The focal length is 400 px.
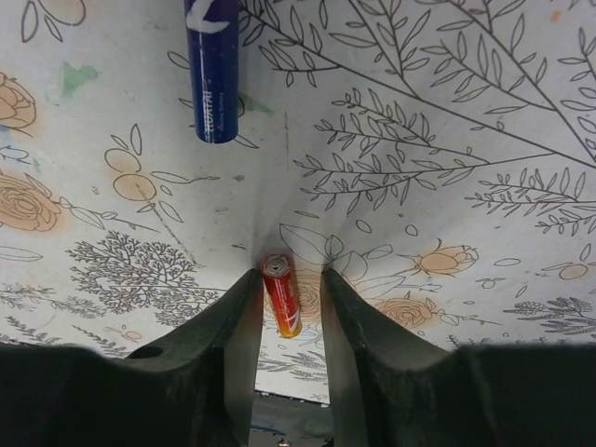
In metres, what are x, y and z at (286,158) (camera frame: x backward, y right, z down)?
(-0.110, -0.003, -0.018)

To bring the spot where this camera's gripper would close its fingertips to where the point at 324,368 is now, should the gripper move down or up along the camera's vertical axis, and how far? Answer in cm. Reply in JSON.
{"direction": "down", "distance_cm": 5.7}

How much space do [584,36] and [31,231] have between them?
16.5 cm

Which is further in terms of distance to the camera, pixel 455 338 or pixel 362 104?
pixel 455 338

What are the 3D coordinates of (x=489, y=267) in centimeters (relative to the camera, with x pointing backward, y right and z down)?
(-14.3, 6.8, 1.6)

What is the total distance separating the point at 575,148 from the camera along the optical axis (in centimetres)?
10.4

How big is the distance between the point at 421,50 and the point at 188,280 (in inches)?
4.48

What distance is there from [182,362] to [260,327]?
0.07 m

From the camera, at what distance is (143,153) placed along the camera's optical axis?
0.360ft

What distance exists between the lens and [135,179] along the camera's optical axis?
0.383ft

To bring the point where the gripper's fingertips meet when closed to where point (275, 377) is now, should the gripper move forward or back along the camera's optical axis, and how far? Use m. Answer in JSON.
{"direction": "forward", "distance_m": 0.076}

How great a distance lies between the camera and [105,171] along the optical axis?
11.5 cm

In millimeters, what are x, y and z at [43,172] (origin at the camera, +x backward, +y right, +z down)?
(-116, -74, -15)

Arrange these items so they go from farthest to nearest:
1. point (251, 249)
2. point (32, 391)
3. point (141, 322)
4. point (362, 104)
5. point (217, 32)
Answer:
point (141, 322), point (251, 249), point (362, 104), point (217, 32), point (32, 391)

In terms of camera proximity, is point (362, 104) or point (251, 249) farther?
point (251, 249)

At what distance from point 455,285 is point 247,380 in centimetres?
9.0

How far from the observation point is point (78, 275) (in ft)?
0.51

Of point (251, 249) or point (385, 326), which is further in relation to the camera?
point (251, 249)

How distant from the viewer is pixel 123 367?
39mm

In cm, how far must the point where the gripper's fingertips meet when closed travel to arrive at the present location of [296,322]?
2.2

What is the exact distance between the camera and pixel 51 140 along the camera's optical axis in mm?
107

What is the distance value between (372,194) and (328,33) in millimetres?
48

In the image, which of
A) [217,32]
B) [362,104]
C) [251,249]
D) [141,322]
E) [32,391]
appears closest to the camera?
[32,391]

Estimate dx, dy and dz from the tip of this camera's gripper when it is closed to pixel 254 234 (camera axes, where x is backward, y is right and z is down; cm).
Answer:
(1.6, -1.2, -1.6)

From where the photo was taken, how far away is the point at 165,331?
187mm

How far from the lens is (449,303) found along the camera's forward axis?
161 millimetres
